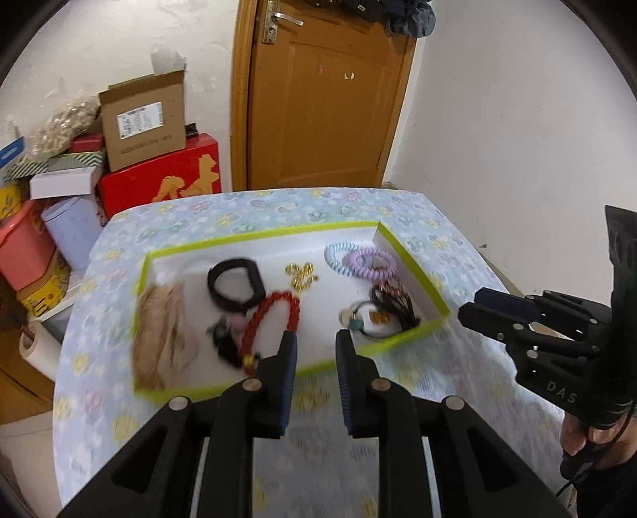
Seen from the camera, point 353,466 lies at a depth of 5.4 in.
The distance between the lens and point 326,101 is 33.3 in.
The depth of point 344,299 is 9.7 in.
